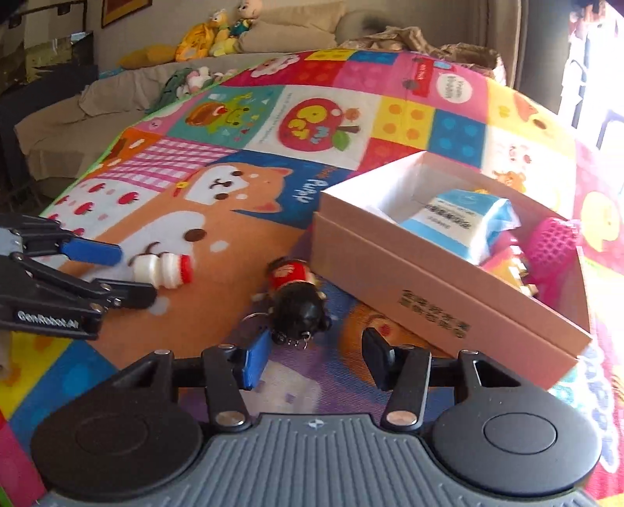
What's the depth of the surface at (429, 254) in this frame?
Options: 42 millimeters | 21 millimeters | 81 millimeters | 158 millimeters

158 millimeters

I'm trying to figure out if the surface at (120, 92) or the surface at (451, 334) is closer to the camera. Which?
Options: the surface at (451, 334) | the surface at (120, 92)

the surface at (451, 334)

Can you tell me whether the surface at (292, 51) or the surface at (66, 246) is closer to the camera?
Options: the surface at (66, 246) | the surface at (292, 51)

the surface at (66, 246)

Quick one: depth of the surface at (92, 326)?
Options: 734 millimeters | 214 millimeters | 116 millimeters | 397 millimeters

116 millimeters

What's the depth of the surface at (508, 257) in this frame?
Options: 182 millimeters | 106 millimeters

182 millimeters

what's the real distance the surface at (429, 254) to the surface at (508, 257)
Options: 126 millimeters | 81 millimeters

81 millimeters

